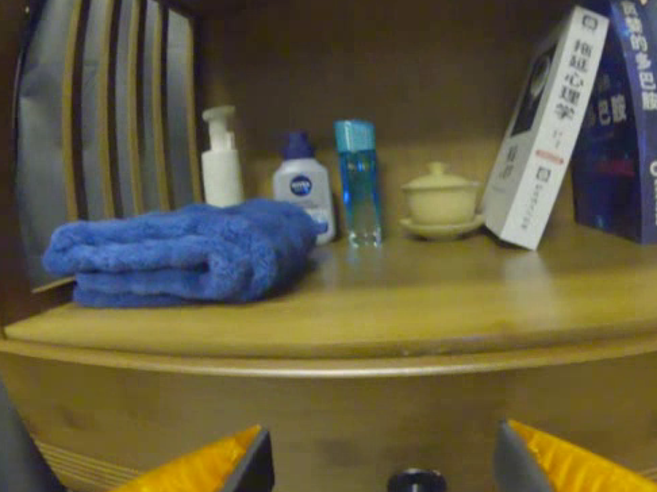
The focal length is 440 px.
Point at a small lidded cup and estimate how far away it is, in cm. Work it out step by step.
Position in the image: (441, 200)
Edges: (404, 201), (480, 201)
Size in pixels = 480 - 404 = 76 px
Actual size ~ 7.3 cm
Distance from the camera = focal length * actual size / size in pixels = 440 * 7.3 / 76 = 42.3 cm
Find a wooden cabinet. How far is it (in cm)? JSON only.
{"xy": [430, 410], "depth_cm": 17.4}
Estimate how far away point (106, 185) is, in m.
0.335
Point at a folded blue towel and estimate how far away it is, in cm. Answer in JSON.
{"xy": [187, 254], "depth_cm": 24.3}
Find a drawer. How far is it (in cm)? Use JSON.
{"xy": [322, 423], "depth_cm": 18.1}
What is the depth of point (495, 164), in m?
0.491
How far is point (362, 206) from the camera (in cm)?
44.3
